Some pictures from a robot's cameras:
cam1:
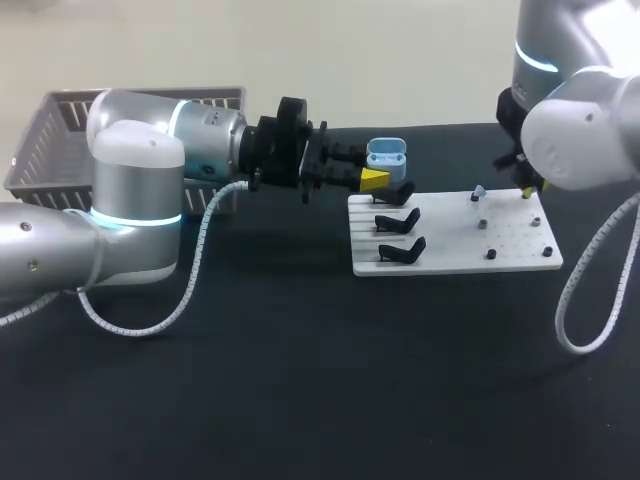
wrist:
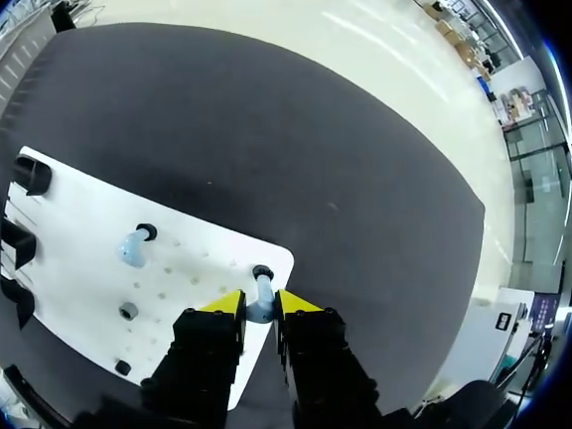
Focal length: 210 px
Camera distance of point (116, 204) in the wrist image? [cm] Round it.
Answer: 11
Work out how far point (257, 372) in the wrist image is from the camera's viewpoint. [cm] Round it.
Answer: 14
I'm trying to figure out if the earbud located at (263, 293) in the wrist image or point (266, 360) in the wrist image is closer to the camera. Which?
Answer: earbud located at (263, 293) in the wrist image
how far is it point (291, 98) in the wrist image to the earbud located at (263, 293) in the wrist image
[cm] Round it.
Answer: 15
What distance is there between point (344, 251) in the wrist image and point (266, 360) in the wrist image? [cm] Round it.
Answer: 11
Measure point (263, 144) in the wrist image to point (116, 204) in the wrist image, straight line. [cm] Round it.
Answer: 12
